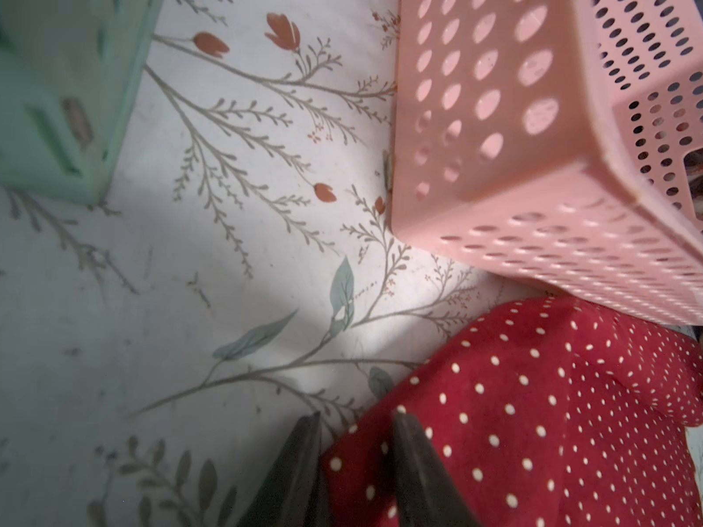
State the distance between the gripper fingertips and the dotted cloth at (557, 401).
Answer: 79 millimeters
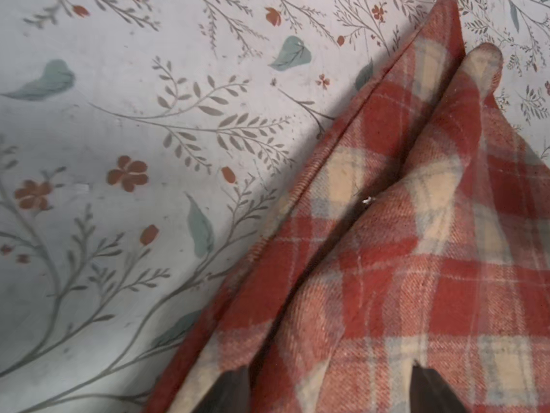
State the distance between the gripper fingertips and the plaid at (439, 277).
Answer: 141 millimeters
